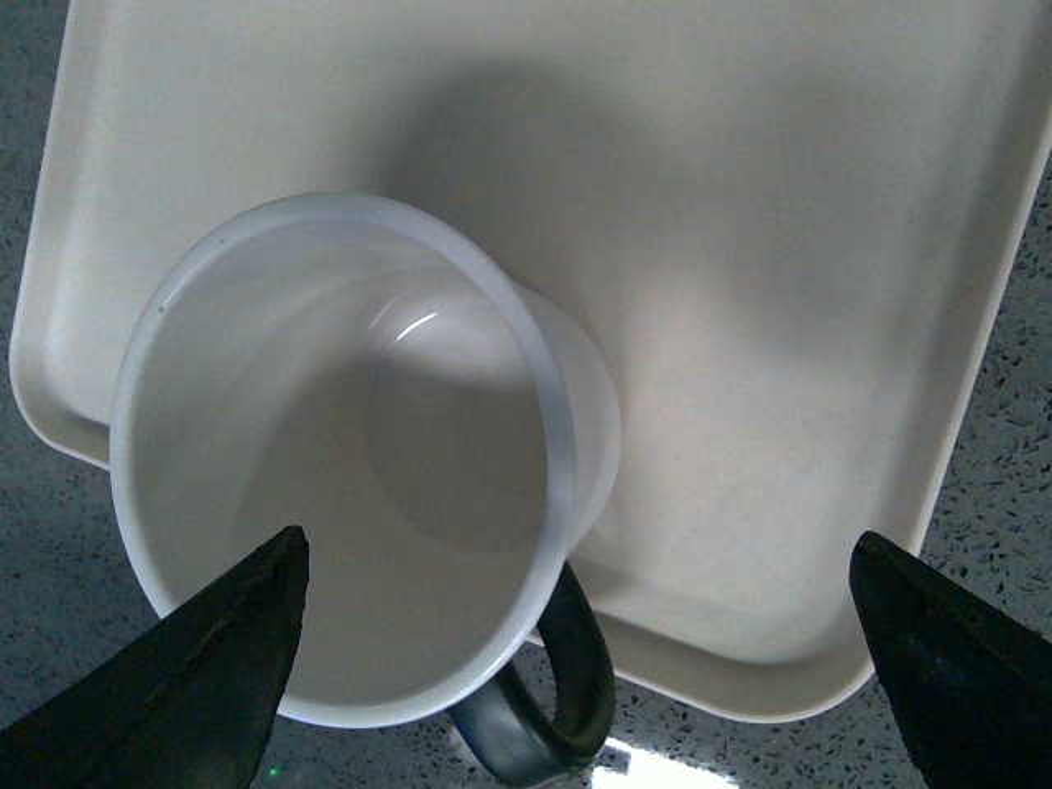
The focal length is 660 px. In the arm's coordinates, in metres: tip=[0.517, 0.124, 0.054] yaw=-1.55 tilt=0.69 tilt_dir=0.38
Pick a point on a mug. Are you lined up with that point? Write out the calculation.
Mug: at (337, 370)
Going straight down, the gripper lands at: (582, 546)
Gap right in the picture ≈ -0.083 m
Gap up in the picture ≈ 0.041 m
Picture right, in the arm's axes = (cos(yaw), sin(yaw)) = (cos(-1.55), sin(-1.55)) = (0.021, -1.000)
Picture up, in the arm's axes = (-sin(yaw), cos(yaw)) = (1.000, 0.021)
Move = gap right × picture right + gap up × picture up = -0.083 × (0.021, -1.000) + 0.041 × (1.000, 0.021) = (0.039, 0.084) m
Goal = tip + move = (0.517, 0.124) + (0.039, 0.084) = (0.556, 0.208) m
Length of the move = √(0.039² + 0.084²) = 0.093 m
Lined up (within 0.02 m)? 0.093 ≥ 0.02, so no
